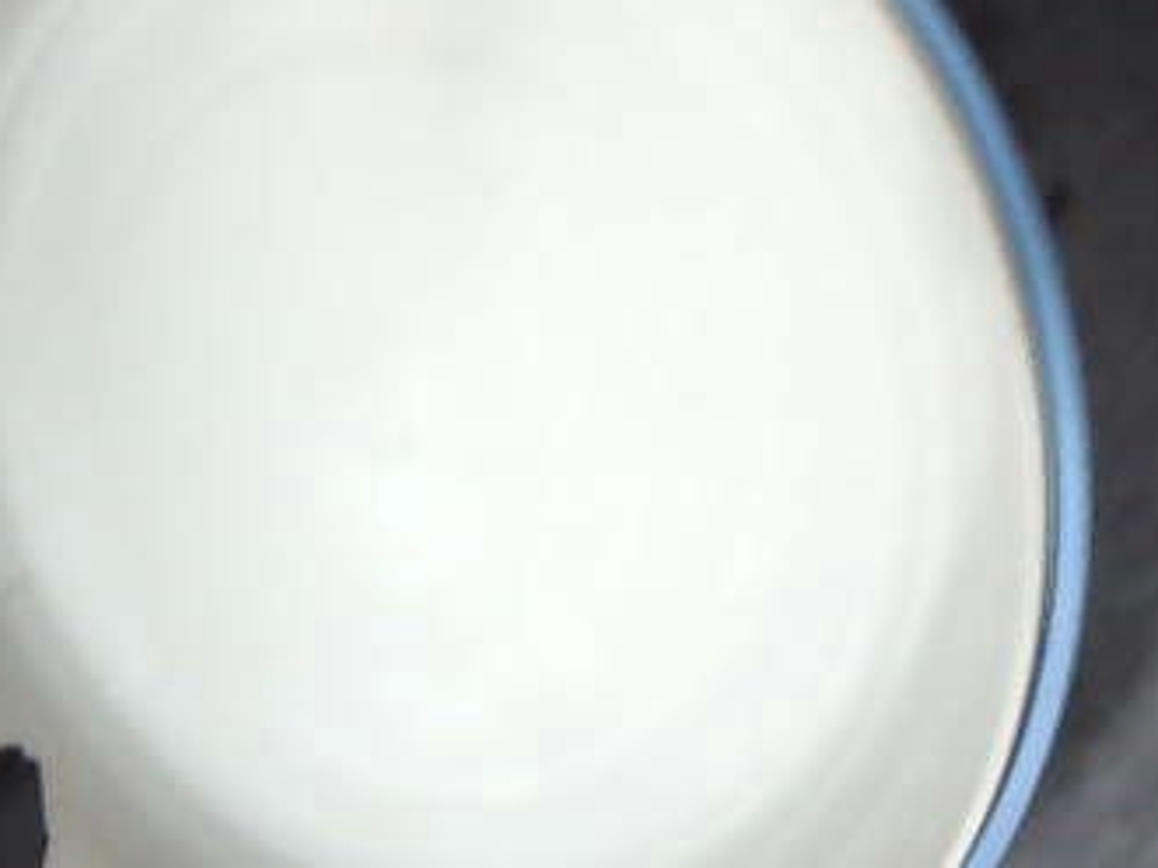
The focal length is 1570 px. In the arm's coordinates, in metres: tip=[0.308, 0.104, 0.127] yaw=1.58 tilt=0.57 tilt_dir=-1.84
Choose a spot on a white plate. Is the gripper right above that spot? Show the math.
White plate: pixel (404, 386)
Where the gripper would land: (986, 536)
Error right in the picture ≈ -0.099 m
Error up in the picture ≈ 0.006 m
Picture right, in the arm's axes = (cos(yaw), sin(yaw)) = (cos(1.58), sin(1.58)) = (-0.009, 1.000)
Picture up, in the arm's axes = (-sin(yaw), cos(yaw)) = (-1.000, -0.009)
Move = error right × picture right + error up × picture up = -0.099 × (-0.009, 1.000) + 0.006 × (-1.000, -0.009) = (-0.005, -0.099) m
New position = tip + move = (0.308, 0.104) + (-0.005, -0.099) = (0.303, 0.005) m
Length of the move = √((-0.005)² + (-0.099)²) = 0.099 m
Lined up (within 0.02 m)? 0.099 ≥ 0.02, so no
